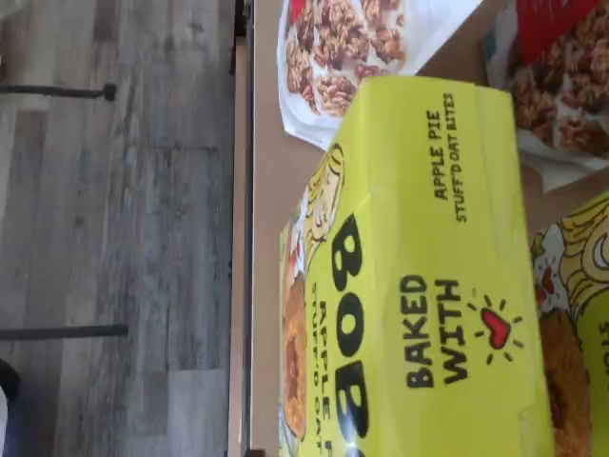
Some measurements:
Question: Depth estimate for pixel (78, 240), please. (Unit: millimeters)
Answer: It's about 1024 millimeters away.

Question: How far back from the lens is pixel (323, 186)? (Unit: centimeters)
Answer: It's about 21.0 centimeters away.

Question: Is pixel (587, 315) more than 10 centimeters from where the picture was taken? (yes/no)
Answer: Yes

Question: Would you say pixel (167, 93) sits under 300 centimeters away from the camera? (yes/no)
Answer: Yes

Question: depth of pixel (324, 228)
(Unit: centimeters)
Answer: Maybe 19.8 centimeters.

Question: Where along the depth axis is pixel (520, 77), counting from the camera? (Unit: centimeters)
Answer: Its depth is about 32.2 centimeters.

